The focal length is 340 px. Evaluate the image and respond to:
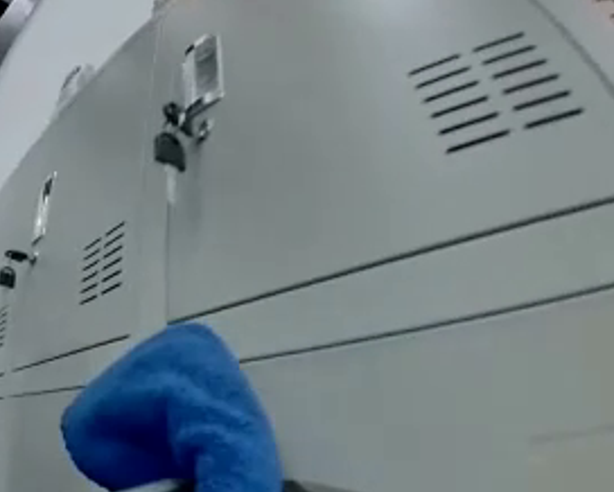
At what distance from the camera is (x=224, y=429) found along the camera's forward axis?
3.40 inches

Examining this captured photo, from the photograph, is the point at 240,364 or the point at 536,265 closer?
the point at 536,265

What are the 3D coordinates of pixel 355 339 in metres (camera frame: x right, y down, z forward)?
(0.021, 0.039, 0.143)

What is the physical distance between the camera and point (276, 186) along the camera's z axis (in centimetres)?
19.5

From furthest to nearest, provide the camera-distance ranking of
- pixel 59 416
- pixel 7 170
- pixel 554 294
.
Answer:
pixel 7 170 > pixel 59 416 > pixel 554 294

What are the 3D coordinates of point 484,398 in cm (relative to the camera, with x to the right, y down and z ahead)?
(6.7, 5.3, 11.3)

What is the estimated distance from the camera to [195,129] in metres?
0.254

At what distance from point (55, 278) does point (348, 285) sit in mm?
314

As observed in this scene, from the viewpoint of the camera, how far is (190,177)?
236 mm

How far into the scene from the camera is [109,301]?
233 mm

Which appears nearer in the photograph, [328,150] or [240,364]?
[240,364]

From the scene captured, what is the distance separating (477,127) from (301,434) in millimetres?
161

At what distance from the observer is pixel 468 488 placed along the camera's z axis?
102mm

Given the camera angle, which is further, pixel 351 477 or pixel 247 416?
pixel 351 477

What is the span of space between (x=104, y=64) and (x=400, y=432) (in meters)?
0.591

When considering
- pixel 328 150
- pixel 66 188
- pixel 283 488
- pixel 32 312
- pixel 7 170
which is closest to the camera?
pixel 283 488

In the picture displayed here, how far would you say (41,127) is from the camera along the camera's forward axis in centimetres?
73.6

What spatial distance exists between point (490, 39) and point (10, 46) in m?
1.248

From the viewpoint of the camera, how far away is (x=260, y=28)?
0.268 metres

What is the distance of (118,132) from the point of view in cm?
32.8

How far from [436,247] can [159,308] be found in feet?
0.545

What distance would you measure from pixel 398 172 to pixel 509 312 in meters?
0.079

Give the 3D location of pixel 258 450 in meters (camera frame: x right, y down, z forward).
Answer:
(-0.012, 0.058, 0.086)
